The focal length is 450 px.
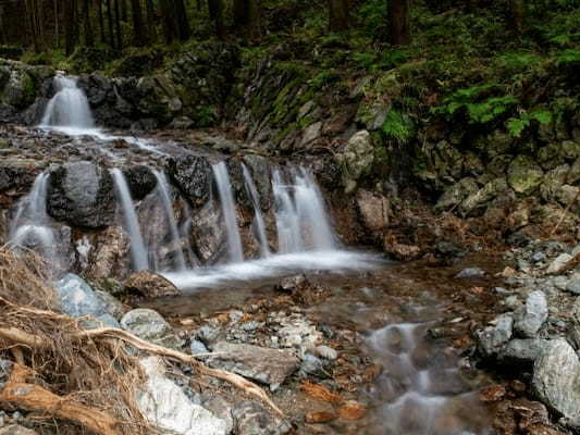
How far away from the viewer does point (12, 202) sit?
727 centimetres

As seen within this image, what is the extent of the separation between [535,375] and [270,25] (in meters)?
17.2

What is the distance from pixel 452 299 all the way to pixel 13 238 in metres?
6.79

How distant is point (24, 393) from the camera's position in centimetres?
238

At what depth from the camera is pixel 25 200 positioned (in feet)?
24.1

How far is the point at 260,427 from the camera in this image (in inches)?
143

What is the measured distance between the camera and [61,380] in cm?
279

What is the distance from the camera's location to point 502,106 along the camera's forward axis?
29.1 ft

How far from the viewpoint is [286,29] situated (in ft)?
56.6

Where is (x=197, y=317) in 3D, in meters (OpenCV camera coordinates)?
(-1.23, 1.33, 5.96)

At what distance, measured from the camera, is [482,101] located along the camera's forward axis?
30.9 feet

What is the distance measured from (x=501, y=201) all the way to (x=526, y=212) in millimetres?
563

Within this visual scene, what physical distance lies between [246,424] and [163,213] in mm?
5498

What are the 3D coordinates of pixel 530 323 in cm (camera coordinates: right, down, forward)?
(245, 108, 454)

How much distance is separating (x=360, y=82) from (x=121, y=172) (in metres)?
6.26

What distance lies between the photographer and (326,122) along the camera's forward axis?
436 inches

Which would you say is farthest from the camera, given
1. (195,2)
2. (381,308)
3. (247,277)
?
(195,2)

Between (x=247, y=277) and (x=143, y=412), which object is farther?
(x=247, y=277)

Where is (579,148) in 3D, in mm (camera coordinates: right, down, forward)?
(5478, -1308, 8441)

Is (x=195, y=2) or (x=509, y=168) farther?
(x=195, y=2)

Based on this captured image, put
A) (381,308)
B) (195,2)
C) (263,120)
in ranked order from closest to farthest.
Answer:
1. (381,308)
2. (263,120)
3. (195,2)

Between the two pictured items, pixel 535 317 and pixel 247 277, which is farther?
pixel 247 277

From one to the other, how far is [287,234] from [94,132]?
7242mm
